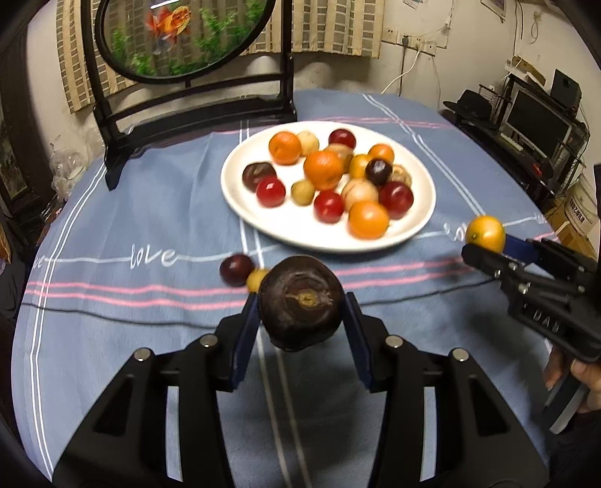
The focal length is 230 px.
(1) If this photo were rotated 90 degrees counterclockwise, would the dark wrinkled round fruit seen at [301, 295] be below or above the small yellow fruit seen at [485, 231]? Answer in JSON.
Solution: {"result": "below"}
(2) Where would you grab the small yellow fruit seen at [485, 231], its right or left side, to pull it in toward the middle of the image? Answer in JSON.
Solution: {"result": "left"}
